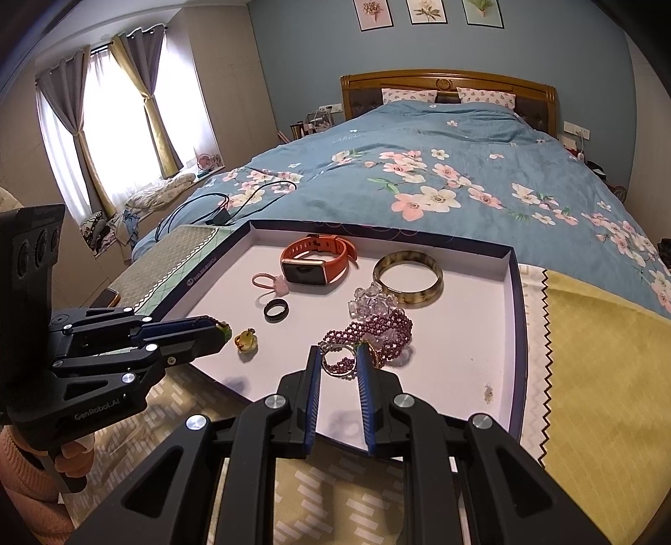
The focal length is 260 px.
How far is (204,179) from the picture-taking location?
2.00 metres

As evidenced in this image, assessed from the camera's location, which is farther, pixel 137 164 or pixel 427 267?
pixel 137 164

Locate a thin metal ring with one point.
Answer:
[334,362]

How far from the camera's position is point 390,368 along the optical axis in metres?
0.17

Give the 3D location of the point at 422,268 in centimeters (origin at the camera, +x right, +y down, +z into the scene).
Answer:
(8.0, -2.0, 23.1)

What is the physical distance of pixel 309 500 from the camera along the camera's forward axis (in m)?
0.11

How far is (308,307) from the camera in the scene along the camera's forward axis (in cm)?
22.0

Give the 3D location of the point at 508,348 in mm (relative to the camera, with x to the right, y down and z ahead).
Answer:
(122, 41, 150)

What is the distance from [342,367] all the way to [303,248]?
147 millimetres

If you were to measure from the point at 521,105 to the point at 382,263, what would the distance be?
2.01 m

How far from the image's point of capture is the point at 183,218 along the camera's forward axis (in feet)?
2.51

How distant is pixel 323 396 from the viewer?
15.9 centimetres

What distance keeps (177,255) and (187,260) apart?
4.4 cm

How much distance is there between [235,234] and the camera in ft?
0.96

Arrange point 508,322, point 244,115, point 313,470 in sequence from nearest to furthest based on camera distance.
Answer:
point 313,470 < point 508,322 < point 244,115

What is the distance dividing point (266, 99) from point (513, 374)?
122.68 inches

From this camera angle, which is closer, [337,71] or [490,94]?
[490,94]

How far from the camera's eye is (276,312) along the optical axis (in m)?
0.22

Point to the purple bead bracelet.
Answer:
(378,331)
